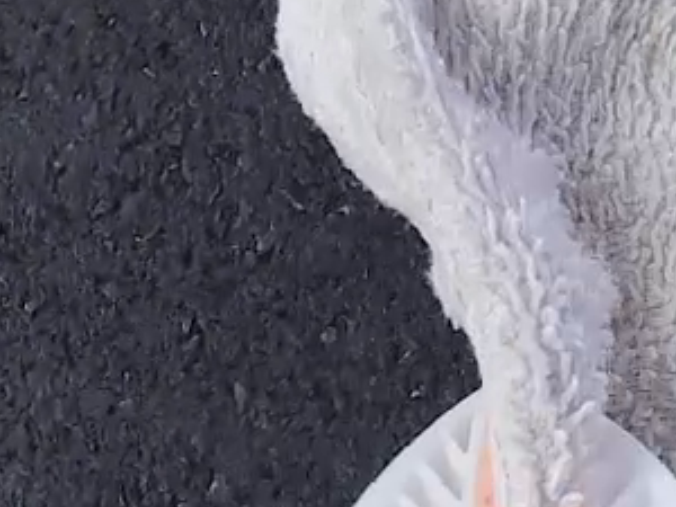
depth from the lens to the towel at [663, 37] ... 4.7 inches
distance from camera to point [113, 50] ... 4.7 inches
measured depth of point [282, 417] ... 4.3 inches
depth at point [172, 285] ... 4.5 inches
